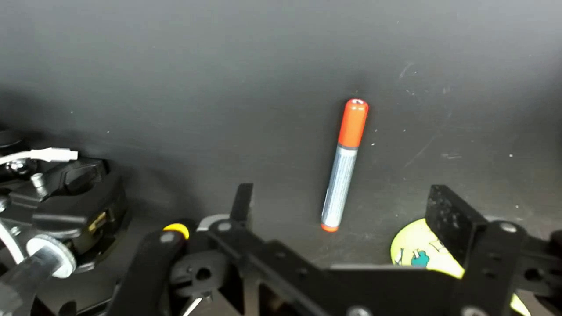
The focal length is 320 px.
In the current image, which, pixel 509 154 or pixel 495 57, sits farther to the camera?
pixel 509 154

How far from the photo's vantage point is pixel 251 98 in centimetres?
27.1

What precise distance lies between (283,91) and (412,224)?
0.185 meters

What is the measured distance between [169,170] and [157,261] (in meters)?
0.227

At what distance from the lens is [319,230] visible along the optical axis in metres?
0.337

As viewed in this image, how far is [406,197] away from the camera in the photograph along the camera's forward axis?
12.29 inches

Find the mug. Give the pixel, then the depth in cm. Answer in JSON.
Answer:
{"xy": [415, 245], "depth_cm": 29.8}

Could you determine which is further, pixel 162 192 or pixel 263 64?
pixel 162 192

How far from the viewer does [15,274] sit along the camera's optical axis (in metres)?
0.197

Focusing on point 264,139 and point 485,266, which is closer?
point 485,266

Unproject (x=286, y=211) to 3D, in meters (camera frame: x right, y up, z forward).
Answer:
(0.005, -0.053, 0.327)

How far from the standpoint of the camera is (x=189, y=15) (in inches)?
9.53

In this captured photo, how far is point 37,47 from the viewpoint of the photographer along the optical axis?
0.259 metres

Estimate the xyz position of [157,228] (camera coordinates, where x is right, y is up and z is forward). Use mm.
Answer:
(-134, -75, 346)

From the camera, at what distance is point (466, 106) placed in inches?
10.47

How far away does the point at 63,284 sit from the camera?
39.9 cm

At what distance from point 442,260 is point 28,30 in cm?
38.5

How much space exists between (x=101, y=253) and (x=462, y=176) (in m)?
0.313
